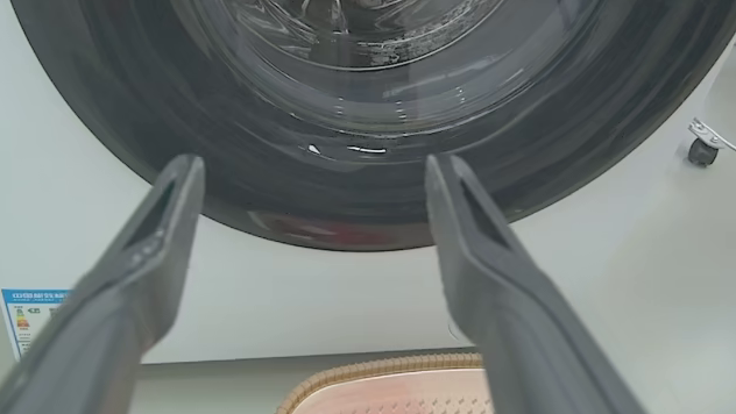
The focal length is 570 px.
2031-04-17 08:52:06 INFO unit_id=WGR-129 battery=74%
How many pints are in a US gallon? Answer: Eight pints
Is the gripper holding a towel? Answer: No, it's holding nothing.
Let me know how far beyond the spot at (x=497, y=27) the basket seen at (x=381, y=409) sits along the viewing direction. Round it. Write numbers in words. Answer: Eight centimetres
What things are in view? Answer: A white machine with a round dark door, a woven-rimmed basket, a caster wheel, a label and two grey gripper fingers.
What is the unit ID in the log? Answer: The unit ID is WGR-129.
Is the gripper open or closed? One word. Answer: Open
